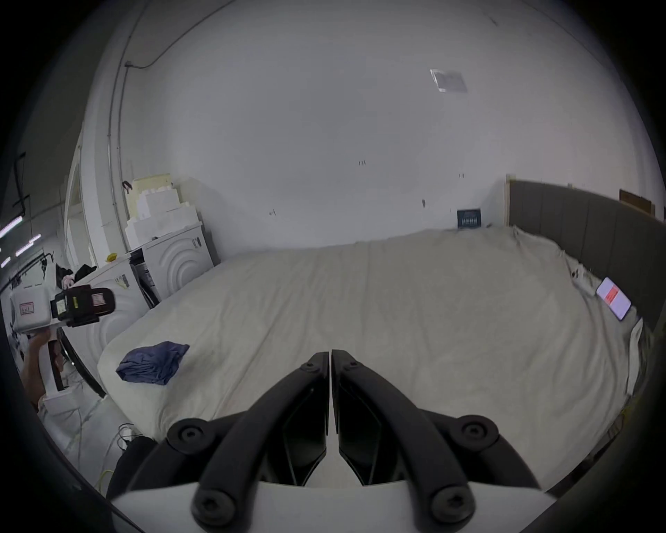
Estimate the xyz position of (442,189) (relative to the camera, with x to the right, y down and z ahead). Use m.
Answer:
(0.662, -0.466, 1.022)

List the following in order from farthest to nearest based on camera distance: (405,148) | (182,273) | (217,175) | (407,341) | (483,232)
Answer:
(217,175) > (182,273) > (405,148) > (483,232) > (407,341)

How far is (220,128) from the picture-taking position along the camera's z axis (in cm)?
106.9

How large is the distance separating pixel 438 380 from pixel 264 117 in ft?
5.057

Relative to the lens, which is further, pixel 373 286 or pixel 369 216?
pixel 369 216

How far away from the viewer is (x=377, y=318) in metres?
0.484

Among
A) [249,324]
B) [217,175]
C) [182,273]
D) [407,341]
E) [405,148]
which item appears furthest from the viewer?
[217,175]

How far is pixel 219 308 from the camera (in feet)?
2.170

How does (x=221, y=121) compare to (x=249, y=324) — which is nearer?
(x=249, y=324)

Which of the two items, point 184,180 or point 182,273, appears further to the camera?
point 184,180

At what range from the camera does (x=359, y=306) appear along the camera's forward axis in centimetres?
54.3

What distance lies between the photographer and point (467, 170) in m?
0.936

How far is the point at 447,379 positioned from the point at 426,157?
114.4 centimetres

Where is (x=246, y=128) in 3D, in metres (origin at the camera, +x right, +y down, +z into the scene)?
(-0.596, -0.949, 1.058)

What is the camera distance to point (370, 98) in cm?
87.7

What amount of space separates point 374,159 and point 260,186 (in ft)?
2.495

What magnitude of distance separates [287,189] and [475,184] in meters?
1.212

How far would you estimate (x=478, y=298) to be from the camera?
0.446 metres

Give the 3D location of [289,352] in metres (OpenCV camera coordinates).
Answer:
(-0.101, 0.199, 0.426)

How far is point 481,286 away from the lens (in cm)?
48.5

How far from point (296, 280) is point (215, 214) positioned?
1.086 metres

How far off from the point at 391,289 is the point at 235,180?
1292mm

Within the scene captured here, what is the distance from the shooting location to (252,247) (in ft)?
4.635
